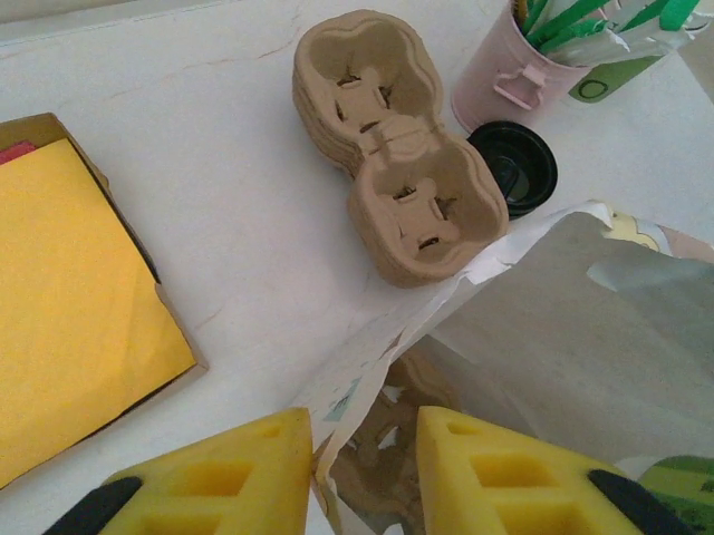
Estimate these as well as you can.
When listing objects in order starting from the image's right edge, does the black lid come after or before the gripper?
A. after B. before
B.

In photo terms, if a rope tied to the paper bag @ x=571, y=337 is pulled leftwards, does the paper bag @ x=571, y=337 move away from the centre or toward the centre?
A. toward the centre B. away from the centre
A.

